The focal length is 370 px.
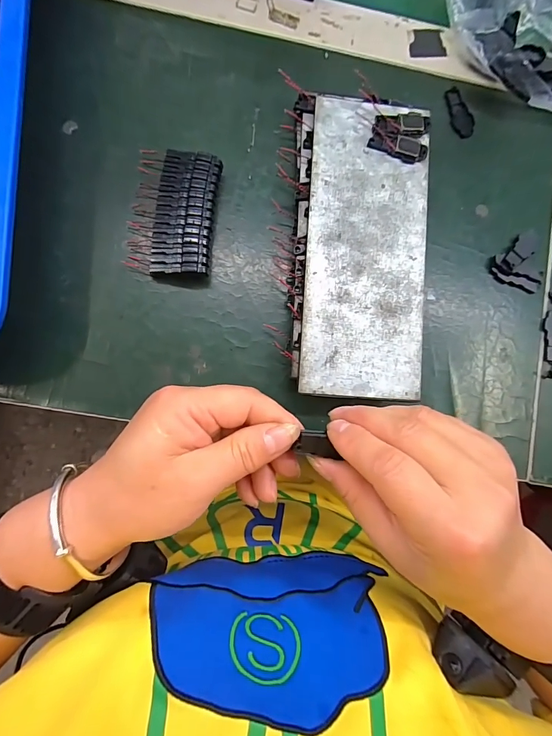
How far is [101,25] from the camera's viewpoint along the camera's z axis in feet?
0.866

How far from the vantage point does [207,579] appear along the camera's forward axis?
21.6cm

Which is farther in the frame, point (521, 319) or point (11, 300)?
point (521, 319)

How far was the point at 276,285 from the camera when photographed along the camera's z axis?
10.36 inches

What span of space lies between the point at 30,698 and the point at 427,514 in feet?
0.610

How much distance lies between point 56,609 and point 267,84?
1.197 feet

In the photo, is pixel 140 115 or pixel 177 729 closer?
pixel 177 729

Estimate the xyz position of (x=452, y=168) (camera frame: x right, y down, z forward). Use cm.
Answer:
(13.5, -15.3, 28.3)

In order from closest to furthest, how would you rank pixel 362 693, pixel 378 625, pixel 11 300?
pixel 362 693 < pixel 378 625 < pixel 11 300

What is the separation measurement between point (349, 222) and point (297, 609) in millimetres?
237

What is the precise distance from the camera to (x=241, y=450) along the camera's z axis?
0.179 m

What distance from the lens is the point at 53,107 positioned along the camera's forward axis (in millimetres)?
257

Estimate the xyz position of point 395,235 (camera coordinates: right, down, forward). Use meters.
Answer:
(0.079, -0.087, 0.244)

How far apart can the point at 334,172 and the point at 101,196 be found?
0.527 ft

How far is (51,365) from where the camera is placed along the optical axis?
0.804ft

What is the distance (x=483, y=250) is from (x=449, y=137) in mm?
92

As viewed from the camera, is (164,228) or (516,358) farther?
(516,358)

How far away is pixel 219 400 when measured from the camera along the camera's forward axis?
18.1 cm

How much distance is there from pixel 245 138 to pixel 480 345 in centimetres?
22.9

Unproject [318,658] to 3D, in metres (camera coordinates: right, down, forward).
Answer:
(0.022, 0.152, 0.193)

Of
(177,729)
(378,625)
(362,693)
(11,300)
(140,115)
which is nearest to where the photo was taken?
(177,729)

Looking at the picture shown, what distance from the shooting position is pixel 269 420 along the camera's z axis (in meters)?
0.189

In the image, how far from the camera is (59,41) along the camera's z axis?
260 millimetres
